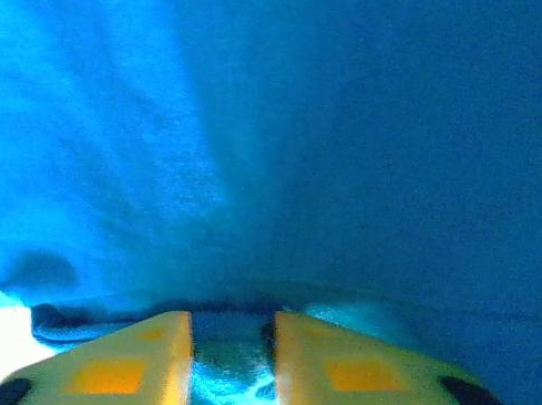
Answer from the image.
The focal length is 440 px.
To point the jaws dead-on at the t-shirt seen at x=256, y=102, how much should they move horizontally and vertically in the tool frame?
To line the gripper up with the t-shirt seen at x=256, y=102 in its own frame, it should move 4 millimeters right and 48 millimeters up.

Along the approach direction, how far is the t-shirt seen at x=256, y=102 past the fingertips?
The axial distance from the jaws to the t-shirt seen at x=256, y=102 is 11 millimeters.

